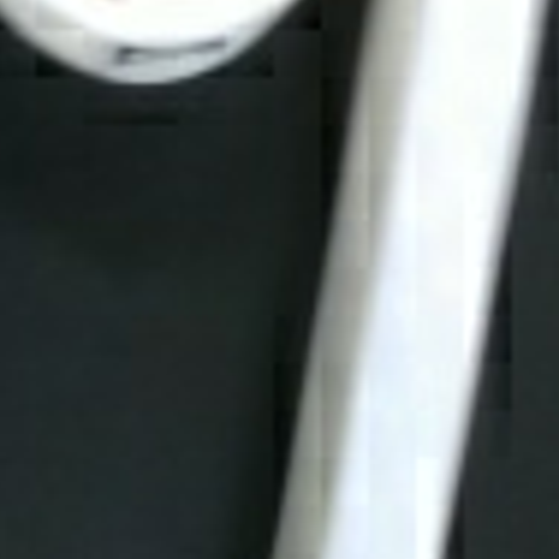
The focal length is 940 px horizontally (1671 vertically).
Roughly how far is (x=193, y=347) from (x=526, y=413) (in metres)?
0.07

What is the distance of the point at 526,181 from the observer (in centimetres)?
19.8

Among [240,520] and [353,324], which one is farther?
[240,520]

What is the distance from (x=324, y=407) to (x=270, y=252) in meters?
0.02

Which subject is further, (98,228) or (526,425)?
(526,425)

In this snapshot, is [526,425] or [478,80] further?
[526,425]

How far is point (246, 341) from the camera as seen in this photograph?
186mm

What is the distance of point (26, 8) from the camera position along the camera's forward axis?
15.3cm

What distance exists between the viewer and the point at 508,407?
0.20 meters

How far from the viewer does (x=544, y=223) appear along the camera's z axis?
0.20 meters

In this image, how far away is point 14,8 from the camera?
154mm

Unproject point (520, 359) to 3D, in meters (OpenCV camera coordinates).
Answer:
(0.050, 0.010, 0.199)

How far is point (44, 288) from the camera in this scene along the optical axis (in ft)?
0.58

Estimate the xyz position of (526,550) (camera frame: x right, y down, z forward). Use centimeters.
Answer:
(5.2, 3.2, 20.0)

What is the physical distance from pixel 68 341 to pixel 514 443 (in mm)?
93

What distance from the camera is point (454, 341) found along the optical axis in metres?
0.16

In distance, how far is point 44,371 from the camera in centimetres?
17.7

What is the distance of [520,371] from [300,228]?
5.0 cm

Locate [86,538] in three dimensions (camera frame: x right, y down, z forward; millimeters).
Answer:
(-38, 28, 179)

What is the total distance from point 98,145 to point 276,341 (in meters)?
0.04
